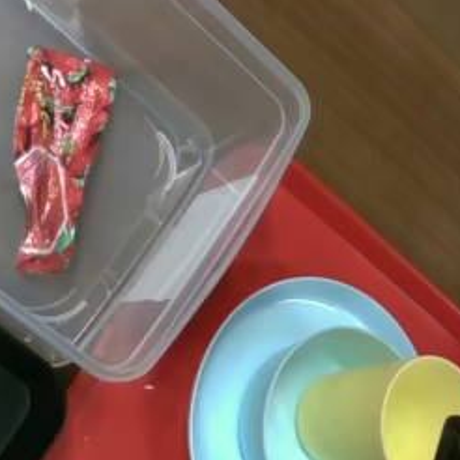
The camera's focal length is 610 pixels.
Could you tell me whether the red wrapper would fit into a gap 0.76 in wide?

no

